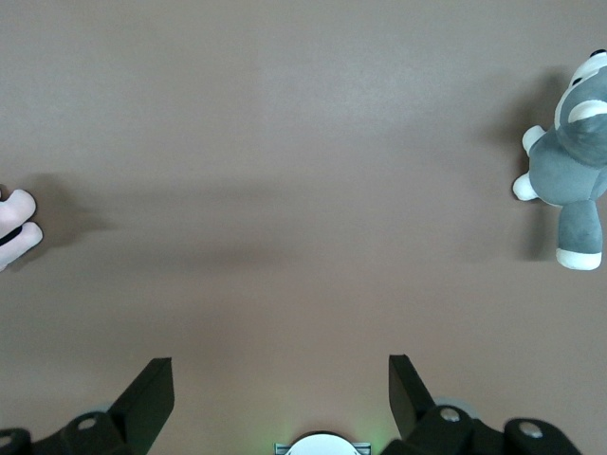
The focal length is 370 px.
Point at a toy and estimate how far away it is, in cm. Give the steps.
Location: (20, 236)
Edge pixels: (21, 190), (21, 255)
Span in the image = 255 - 190 = 65 px
Actual span ≈ 10.2 cm
Distance = focal length · actual span / span in the image = 370 · 10.2 / 65 = 58.1 cm
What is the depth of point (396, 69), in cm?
53.0
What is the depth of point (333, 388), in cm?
66.6
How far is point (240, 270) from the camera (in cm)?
61.1
